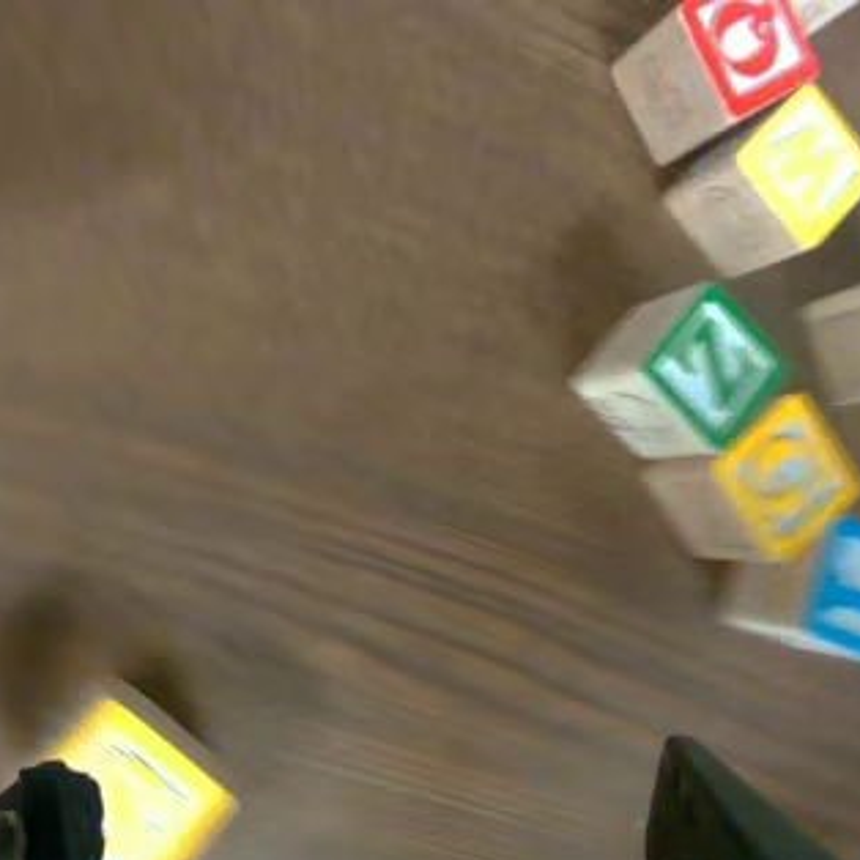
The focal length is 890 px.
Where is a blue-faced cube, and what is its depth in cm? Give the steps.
Pixel: (839, 603)
Endpoints: (812, 651), (846, 518)
Span in pixels = √((846 − 812)² + (651 − 518)²) = 137 px
Actual span ≈ 3.4 cm
Depth = focal length × actual span / span in pixels = 890 × 3.4 / 137 = 22.1 cm
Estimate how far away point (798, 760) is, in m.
0.247
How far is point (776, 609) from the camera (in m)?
0.225
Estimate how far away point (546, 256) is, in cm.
23.4
